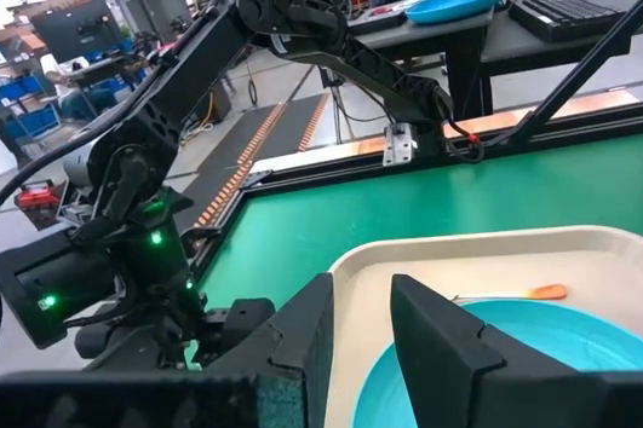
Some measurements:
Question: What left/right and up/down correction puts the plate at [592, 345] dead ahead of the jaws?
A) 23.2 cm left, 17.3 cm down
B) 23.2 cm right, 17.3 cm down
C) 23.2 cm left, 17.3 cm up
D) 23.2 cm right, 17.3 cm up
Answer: B

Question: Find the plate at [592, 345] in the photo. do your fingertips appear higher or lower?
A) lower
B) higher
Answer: B

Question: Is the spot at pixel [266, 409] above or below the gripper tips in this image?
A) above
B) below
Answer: B

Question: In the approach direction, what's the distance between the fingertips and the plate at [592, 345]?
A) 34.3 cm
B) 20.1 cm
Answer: B

